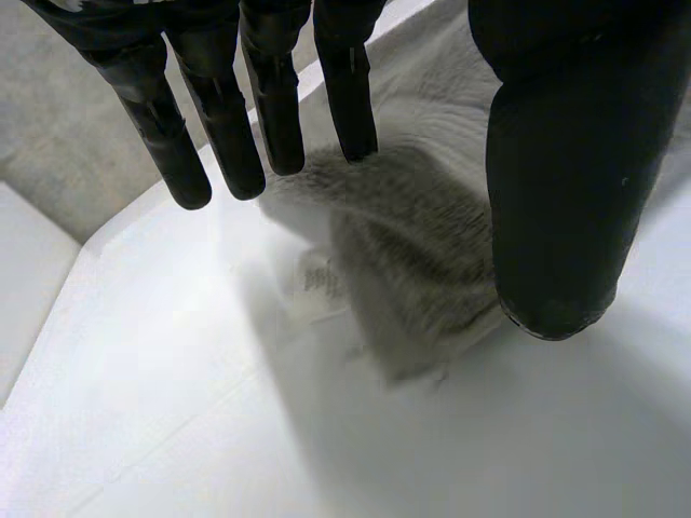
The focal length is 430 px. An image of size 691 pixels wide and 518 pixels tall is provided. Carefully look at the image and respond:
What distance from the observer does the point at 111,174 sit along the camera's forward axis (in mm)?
612

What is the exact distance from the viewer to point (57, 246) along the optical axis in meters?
0.56

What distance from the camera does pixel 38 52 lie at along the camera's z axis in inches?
20.81

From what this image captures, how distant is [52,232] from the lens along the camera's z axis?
57.7 cm

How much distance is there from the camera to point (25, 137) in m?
0.56

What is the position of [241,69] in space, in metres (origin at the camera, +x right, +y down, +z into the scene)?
(-0.153, -0.282, 0.614)

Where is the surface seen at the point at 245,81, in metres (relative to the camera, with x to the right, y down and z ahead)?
(-0.149, -0.267, 0.622)

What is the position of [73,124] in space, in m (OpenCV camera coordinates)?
(-0.371, -0.188, 0.572)

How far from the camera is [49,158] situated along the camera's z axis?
57.8cm

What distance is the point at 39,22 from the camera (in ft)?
1.70

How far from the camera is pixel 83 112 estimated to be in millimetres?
570

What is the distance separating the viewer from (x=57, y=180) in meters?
0.59
